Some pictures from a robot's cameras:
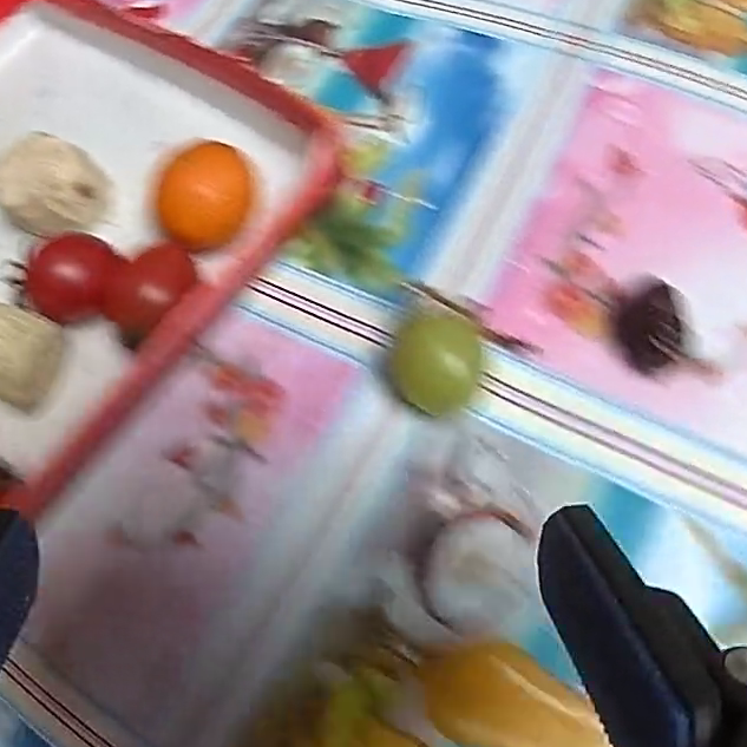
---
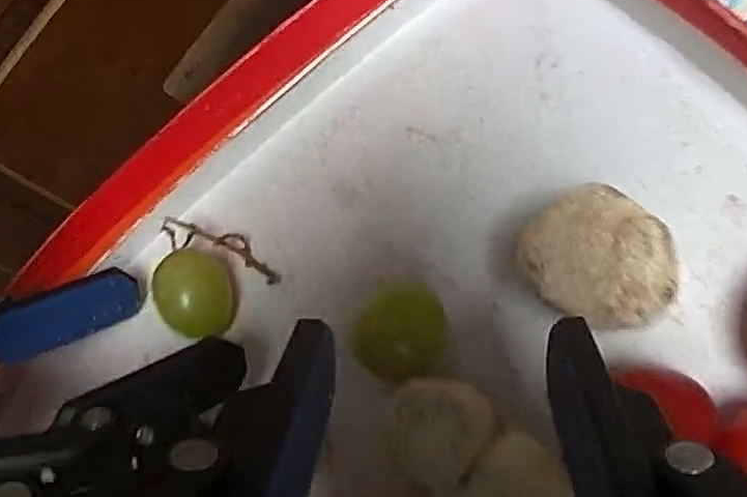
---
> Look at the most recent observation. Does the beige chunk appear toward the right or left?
right
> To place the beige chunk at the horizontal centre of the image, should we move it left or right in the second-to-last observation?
right
